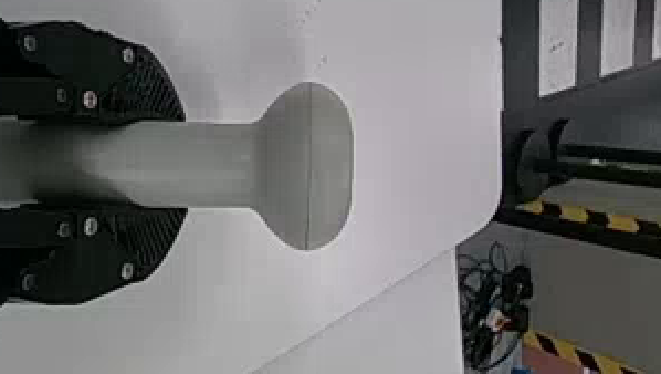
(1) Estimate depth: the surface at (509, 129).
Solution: Approximately 200 centimetres
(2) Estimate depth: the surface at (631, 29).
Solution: Approximately 281 centimetres
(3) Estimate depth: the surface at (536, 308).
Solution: Approximately 224 centimetres
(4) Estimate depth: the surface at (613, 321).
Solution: Approximately 200 centimetres
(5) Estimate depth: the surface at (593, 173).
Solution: Approximately 190 centimetres
